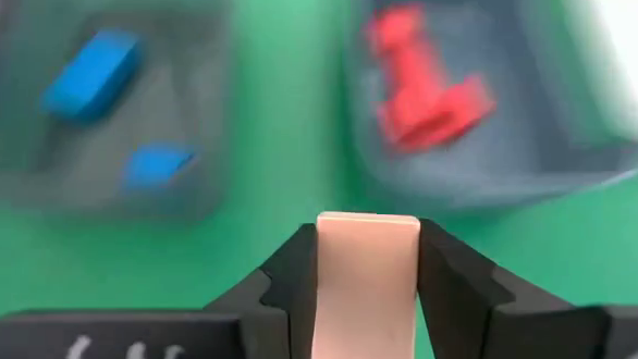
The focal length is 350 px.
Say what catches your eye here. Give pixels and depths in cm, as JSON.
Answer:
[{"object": "pink-salmon bar block", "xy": [369, 289], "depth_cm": 9.5}]

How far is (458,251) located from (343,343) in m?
0.04

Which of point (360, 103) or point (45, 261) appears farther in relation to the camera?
point (360, 103)

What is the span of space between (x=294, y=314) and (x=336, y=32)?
10.84 inches

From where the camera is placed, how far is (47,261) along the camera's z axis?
210mm

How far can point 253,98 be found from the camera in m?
0.27

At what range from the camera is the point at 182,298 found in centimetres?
20.7

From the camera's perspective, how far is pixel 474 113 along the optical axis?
23.5cm

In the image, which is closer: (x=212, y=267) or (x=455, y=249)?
(x=455, y=249)

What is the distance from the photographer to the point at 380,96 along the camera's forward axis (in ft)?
0.89

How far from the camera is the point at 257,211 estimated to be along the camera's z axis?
0.23 metres

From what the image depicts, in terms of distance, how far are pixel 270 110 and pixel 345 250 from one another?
188mm

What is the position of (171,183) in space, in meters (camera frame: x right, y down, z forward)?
(-0.090, 0.002, 0.217)

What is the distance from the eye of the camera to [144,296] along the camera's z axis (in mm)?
206

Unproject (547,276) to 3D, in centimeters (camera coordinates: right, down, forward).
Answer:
(14.6, 6.2, 22.3)

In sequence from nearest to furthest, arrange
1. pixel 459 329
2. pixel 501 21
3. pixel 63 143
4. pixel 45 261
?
pixel 459 329, pixel 45 261, pixel 63 143, pixel 501 21

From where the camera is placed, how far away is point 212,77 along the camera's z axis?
26.9cm

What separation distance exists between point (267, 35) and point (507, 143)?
207mm
